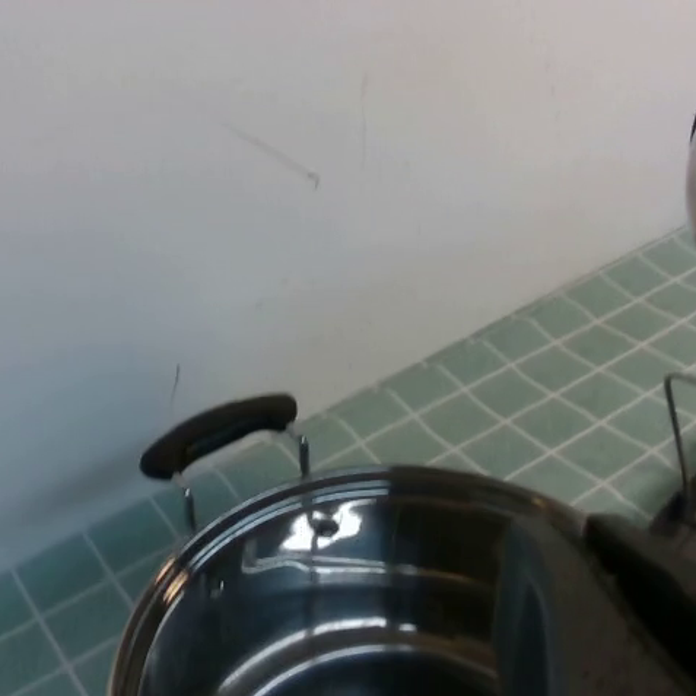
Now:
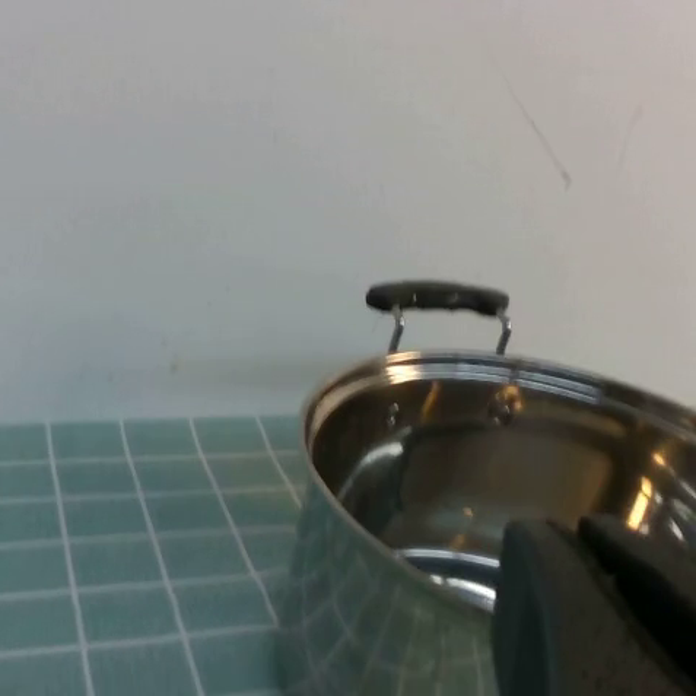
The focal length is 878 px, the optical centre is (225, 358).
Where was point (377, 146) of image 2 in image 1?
[98, 241]
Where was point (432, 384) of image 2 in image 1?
[242, 541]
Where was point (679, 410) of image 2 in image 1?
[496, 491]
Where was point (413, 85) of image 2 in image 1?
[111, 167]
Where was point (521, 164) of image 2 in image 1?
[262, 188]
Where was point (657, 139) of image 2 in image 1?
[396, 102]
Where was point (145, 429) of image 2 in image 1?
out of view
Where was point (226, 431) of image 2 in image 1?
[55, 565]
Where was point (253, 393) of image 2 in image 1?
[68, 513]
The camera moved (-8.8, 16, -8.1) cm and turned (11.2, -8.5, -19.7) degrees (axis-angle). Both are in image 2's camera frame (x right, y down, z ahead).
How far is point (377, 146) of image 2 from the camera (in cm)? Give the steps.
Same point in image 1: (98, 241)
Lens distortion: small
With the camera's turn undone = (98, 241) rotated by (-11.2, 8.5, 19.7) degrees = (244, 397)
Parallax in y = 397 − 146 = 251 px
Pixels from centre = 397 − 358 = 39 px
Depth = (focal length × move down − pixels from centre × move ahead) ÷ parallax = (878 × 16 − 39 × (-8.1)) ÷ 251 = (14048 − (-315.9)) ÷ 251 = 14363.9 ÷ 251 = 57.2 cm
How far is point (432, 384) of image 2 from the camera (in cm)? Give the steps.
Same point in image 1: (242, 541)
Lens distortion: small
With the camera's turn undone = (242, 541) rotated by (-11.2, 8.5, 19.7) degrees = (278, 747)
Parallax in y = 747 − 384 = 363 px
Pixels from centre = 747 − 358 = 389 px
Depth = (focal length × move down − pixels from centre × move ahead) ÷ parallax = (878 × 16 − 389 × (-8.1)) ÷ 363 = (14048 − (-3150.9)) ÷ 363 = 17198.9 ÷ 363 = 47.4 cm
